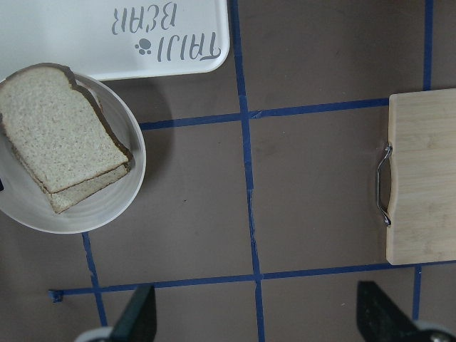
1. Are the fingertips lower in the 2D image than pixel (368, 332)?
no
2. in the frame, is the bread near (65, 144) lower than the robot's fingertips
no
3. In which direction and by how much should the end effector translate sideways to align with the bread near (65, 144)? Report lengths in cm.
left by 18.8
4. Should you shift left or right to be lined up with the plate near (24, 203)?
left
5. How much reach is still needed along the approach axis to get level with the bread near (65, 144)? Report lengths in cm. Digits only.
20.0
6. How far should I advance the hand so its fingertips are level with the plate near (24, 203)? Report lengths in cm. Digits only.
27.8
